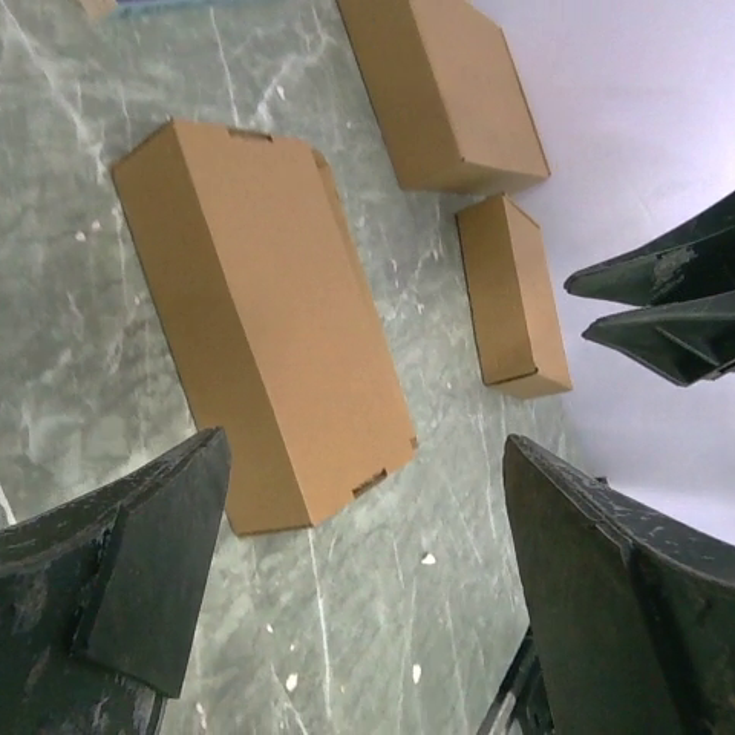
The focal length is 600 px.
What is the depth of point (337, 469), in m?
0.27
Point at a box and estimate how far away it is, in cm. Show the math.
Location: (265, 305)
Edge pixels: (204, 124), (334, 512)
Apparent span = √((334 - 204)² + (512 - 124)²) = 409 px
Real span ≈ 17.9 cm
Depth = focal length × real span / apparent span = 600 × 17.9 / 409 = 26.3 cm
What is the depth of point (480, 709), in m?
0.41
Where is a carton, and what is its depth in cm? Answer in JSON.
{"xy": [506, 268], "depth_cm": 54.8}
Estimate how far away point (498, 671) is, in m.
0.44
